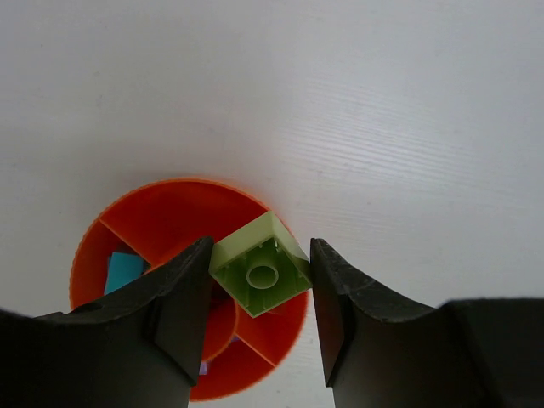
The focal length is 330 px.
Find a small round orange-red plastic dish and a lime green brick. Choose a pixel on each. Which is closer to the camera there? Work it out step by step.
Small round orange-red plastic dish: pixel (159, 218), depth ≈ 22.9 cm
Lime green brick: pixel (259, 263), depth ≈ 13.2 cm
Depths: 13.2 < 22.9
Closer to the camera: lime green brick
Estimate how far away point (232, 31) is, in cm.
27.7
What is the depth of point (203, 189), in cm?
21.5
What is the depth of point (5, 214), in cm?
28.8
